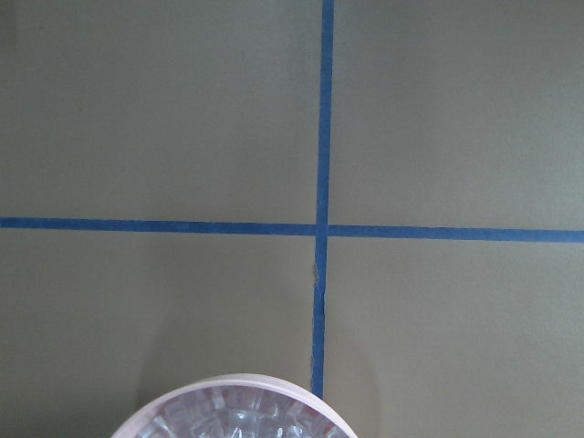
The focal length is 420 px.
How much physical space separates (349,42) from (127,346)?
328 mm

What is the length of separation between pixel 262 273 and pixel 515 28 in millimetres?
302

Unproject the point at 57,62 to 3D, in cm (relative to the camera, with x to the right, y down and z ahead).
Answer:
(-21.5, -14.2, 38.5)

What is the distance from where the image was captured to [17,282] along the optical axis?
1.234ft

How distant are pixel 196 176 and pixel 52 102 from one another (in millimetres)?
151

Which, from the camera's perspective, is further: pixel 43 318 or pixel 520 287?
pixel 43 318

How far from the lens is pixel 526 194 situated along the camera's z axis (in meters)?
0.353

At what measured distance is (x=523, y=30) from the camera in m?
0.360

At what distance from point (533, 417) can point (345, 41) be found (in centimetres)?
35.3

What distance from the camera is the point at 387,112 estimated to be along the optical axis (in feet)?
1.193

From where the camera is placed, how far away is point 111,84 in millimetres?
380

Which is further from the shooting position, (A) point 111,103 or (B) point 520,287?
(A) point 111,103

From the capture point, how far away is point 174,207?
0.371m

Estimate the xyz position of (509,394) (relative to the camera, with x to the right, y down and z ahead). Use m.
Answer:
(0.178, 0.146, 0.346)

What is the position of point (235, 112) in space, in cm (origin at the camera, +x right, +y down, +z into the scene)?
(-5.0, -9.2, 37.2)

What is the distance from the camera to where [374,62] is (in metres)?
0.366

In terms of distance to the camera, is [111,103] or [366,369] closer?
[366,369]

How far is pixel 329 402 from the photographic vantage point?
35.4 centimetres

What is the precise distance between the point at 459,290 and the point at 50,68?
0.412m

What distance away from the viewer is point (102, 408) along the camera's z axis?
0.365m

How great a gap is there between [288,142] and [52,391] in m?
0.301
